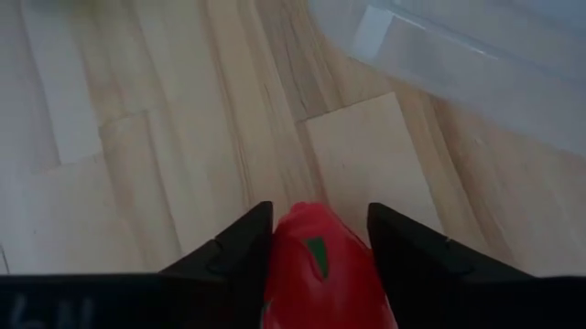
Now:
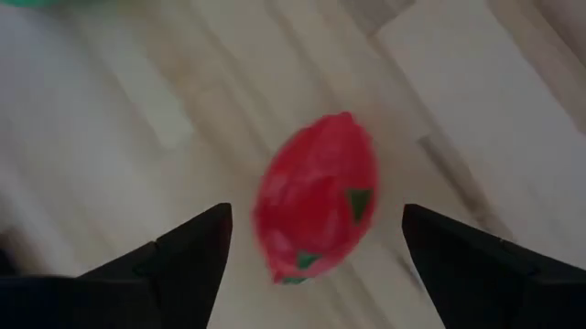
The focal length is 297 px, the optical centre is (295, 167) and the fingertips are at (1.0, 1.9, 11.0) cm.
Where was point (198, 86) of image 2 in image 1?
[122, 113]
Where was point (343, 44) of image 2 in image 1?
[273, 121]
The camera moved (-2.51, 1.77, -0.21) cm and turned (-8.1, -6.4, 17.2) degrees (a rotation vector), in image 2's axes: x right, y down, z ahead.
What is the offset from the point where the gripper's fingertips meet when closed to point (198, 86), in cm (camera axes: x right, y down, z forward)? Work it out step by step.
In image 1: (122, 113)
Lens distortion: small
With the camera's turn undone = (122, 113) rotated by (8.1, 6.4, -17.2) degrees = (146, 121)
Parallax in x = 146 − 198 = -52 px
Pixels from centre = 146 − 295 = -149 px
Depth = (focal length × move right − pixels from centre × move ahead) / parallax = (297 × (-2.51) − (-149) × (-0.21)) / (-52) = (-745.47 − 31.29) / (-52) = -776.76 / (-52) = 14.9 cm
Right of the camera = (x − centre x) × depth / focal length = (198 − 295) × 14.9 / 297 = -4.9 cm
Down from the camera = (y − centre y) × depth / focal length = (86 − 167) × 14.9 / 297 = -4.1 cm
Offset = (right, down, depth) − fingertips = (-4.9, -4.1, 14.9) − (1.0, 1.9, 11.0) = (-5.9, -6.0, 3.9) cm
Would the fingertips close on that exact spot? no
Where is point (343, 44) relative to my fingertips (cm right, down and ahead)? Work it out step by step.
In image 1: (273, 121)
Lens distortion: small
With the camera's turn undone = (273, 121) rotated by (8.1, 6.4, -17.2) degrees = (286, 82)
Parallax in x = 286 − 343 = -57 px
Pixels from centre = 286 − 295 = -9 px
Depth = (focal length × move right − pixels from centre × move ahead) / parallax = (297 × (-2.51) − (-9) × (-0.21)) / (-57) = (-745.47 − 1.89) / (-57) = -747.36 / (-57) = 13.1 cm
Right of the camera = (x − centre x) × depth / focal length = (343 − 295) × 13.1 / 297 = 2.1 cm
Down from the camera = (y − centre y) × depth / focal length = (44 − 167) × 13.1 / 297 = -5.4 cm
Offset = (right, down, depth) − fingertips = (2.1, -5.4, 13.1) − (1.0, 1.9, 11.0) = (1.1, -7.3, 2.1) cm
Would the fingertips close on that exact spot? no
